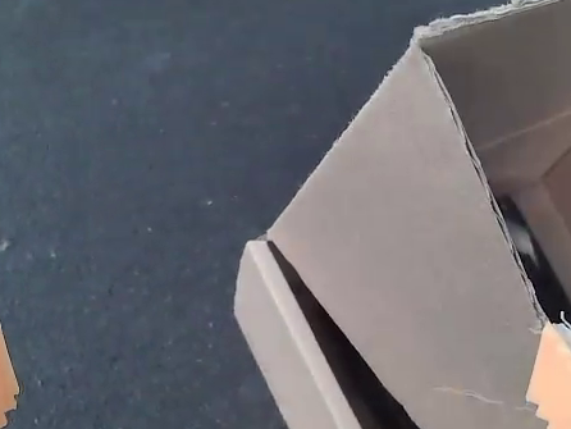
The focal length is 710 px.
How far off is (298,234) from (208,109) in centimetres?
14.8

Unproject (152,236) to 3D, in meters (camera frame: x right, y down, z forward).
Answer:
(-0.058, 0.009, 0.305)

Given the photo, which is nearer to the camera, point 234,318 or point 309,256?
point 309,256

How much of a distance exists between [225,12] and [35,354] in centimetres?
19.9

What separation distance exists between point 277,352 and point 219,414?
0.188ft

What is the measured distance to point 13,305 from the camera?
0.931 ft

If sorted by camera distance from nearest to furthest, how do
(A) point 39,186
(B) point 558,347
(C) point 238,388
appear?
(B) point 558,347 < (C) point 238,388 < (A) point 39,186

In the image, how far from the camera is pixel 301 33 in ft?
1.178

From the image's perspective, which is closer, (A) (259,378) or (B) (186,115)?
(A) (259,378)

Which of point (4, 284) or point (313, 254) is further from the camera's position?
point (4, 284)

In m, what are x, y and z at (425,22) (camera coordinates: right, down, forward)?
(0.078, -0.107, 0.375)

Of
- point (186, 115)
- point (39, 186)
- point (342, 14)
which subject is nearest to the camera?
point (39, 186)

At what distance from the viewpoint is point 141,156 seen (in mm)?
319

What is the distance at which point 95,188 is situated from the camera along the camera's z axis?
310 millimetres

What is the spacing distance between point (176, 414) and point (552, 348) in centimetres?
19.1

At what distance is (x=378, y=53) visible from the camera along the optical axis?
361 mm

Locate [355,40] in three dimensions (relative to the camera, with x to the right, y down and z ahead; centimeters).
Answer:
(3.7, -9.2, 36.2)

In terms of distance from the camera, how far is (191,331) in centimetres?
29.1

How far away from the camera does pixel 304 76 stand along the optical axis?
1.144 ft

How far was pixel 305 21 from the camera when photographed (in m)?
0.363

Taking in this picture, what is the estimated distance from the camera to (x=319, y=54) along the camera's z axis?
1.166 feet

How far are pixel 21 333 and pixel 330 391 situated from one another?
0.491ft

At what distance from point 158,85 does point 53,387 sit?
15.3 centimetres
